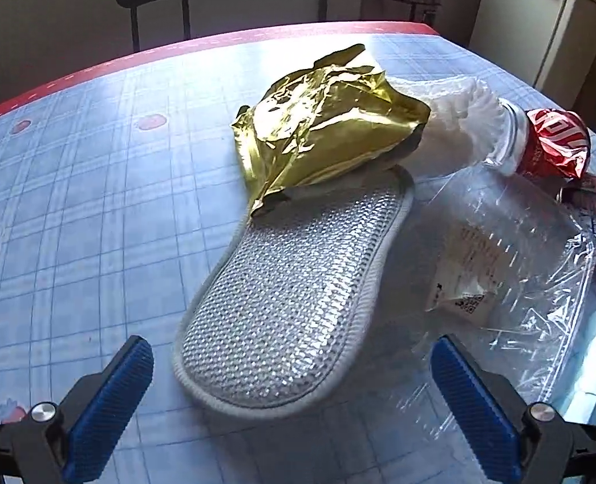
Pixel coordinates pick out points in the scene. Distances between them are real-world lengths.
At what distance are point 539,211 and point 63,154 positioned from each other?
374 mm

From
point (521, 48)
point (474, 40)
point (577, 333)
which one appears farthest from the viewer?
point (474, 40)

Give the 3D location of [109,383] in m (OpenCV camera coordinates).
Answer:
(-0.051, 0.038, 0.080)

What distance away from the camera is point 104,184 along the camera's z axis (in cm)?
21.6

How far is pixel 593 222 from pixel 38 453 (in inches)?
12.88

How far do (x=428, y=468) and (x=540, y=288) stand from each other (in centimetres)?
12.5

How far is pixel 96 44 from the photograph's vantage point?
87.7 centimetres

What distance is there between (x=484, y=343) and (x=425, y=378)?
0.039m

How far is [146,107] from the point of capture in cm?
27.2

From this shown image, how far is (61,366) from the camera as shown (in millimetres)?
141

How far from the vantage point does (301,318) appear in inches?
4.67

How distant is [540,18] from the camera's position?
95.3 centimetres

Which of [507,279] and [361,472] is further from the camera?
[507,279]

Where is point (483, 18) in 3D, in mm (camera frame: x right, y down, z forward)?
(876, -1050, 1233)

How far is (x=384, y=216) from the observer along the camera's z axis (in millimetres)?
143

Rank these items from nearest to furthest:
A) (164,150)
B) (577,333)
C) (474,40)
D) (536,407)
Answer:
(536,407) < (577,333) < (164,150) < (474,40)

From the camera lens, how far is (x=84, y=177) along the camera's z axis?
0.221 m

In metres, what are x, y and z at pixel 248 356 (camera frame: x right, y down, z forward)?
(-0.017, 0.039, 0.115)

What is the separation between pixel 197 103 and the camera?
27.4cm

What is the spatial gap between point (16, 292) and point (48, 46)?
1098 millimetres

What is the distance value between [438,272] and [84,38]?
1212 mm

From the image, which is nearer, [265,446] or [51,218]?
[265,446]

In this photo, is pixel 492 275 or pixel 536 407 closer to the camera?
pixel 536 407
